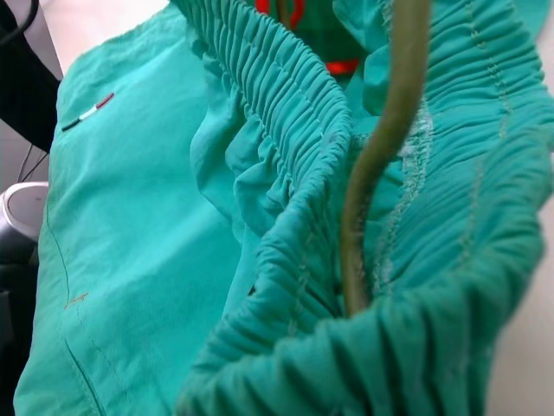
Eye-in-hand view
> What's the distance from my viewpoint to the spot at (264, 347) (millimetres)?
81 millimetres
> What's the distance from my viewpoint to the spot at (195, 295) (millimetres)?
132 millimetres
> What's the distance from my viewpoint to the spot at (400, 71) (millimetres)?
93 millimetres
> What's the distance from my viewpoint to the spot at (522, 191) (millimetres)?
85 millimetres
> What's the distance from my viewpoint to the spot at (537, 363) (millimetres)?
114 millimetres
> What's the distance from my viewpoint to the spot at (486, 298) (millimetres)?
69 millimetres
